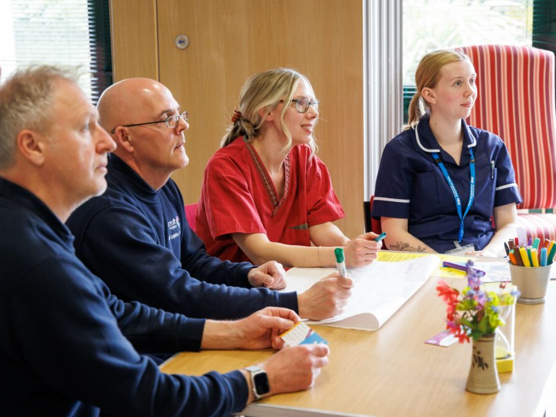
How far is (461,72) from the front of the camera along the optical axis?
2686 mm

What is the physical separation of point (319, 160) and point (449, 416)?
5.09ft

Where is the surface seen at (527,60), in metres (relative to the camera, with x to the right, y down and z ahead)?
(1.18, -0.70, 3.30)

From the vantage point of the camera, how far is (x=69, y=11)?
4.08 m

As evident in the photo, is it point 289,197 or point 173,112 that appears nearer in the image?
point 173,112

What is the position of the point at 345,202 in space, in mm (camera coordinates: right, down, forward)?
(324, -30, 3356)

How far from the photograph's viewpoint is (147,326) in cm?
143

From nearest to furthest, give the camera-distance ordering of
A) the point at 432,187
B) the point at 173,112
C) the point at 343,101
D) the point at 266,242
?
the point at 173,112, the point at 266,242, the point at 432,187, the point at 343,101

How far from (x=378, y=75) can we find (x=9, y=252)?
269 cm

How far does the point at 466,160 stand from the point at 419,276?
100 cm

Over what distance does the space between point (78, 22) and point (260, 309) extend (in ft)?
10.1

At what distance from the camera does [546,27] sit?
143 inches

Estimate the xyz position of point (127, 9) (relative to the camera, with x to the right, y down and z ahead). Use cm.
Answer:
(-73, -96, 340)

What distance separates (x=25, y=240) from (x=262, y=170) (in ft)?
4.29

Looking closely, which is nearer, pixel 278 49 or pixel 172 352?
pixel 172 352

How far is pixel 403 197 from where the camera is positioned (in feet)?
8.62

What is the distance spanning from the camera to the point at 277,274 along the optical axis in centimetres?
177

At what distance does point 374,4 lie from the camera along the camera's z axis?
11.1 feet

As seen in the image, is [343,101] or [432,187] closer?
[432,187]

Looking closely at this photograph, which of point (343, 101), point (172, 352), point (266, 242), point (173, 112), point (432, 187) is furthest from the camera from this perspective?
point (343, 101)

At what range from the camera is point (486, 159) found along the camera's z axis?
267cm

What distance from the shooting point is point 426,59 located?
9.06 feet

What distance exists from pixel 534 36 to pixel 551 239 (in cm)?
135
